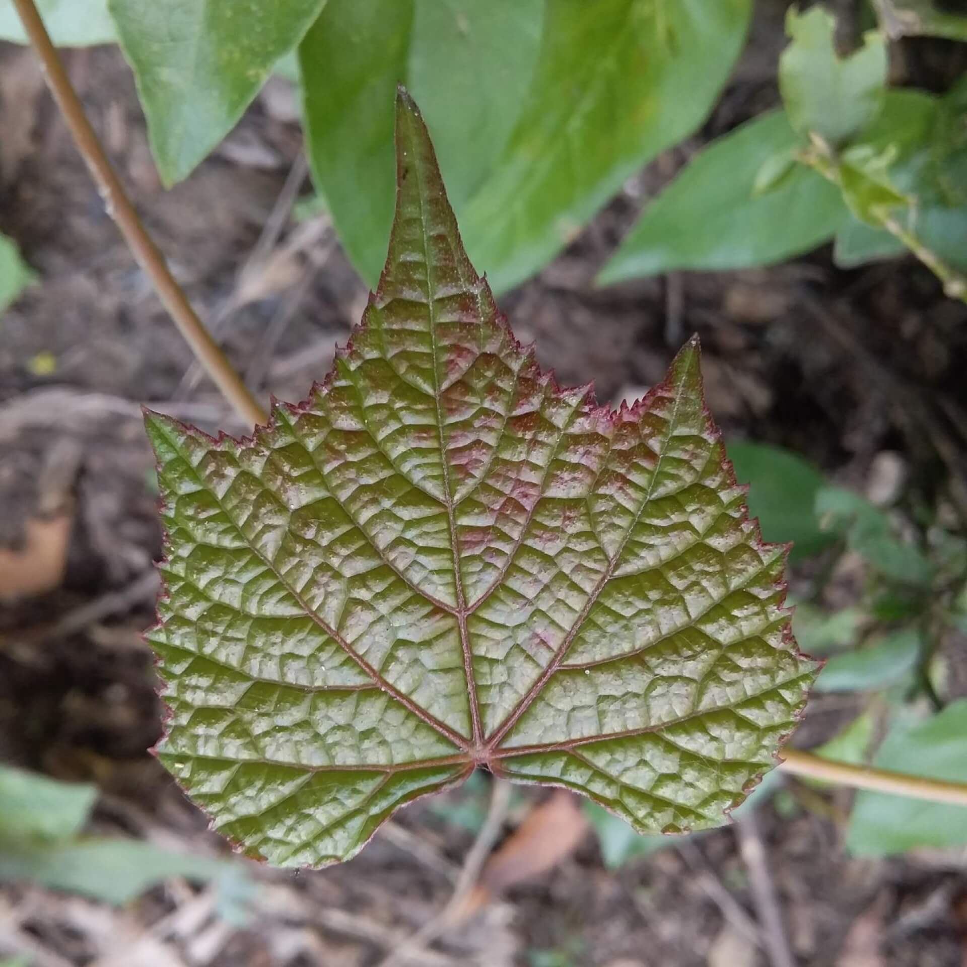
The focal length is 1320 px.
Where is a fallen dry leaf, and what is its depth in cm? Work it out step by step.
Location: (532, 847)
Edge pixels: (463, 910), (579, 804)
Size in pixels = √((579 − 463)² + (910 − 804)²) = 157 px
Physical size ≈ 3.6 cm
Depth = focal length × physical size ÷ size in pixels = 1320 × 3.6 ÷ 157 = 30.3 cm
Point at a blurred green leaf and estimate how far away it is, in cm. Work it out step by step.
Location: (734, 208)
Edge pixels: (599, 278), (819, 175)
Size in pixels = √((819 − 599)² + (278 − 175)²) = 243 px
Physical size ≈ 4.2 cm
Depth = focal length × physical size ÷ size in pixels = 1320 × 4.2 ÷ 243 = 22.8 cm
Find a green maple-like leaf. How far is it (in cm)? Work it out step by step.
Location: (460, 582)
Edge pixels: (170, 547), (785, 617)
Size in pixels = √((785 − 170)² + (617 − 547)²) = 619 px
Physical size ≈ 7.4 cm
Depth = focal length × physical size ÷ size in pixels = 1320 × 7.4 ÷ 619 = 15.8 cm
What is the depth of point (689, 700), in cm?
15.8
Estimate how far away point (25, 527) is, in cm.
29.8
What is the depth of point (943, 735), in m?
0.219
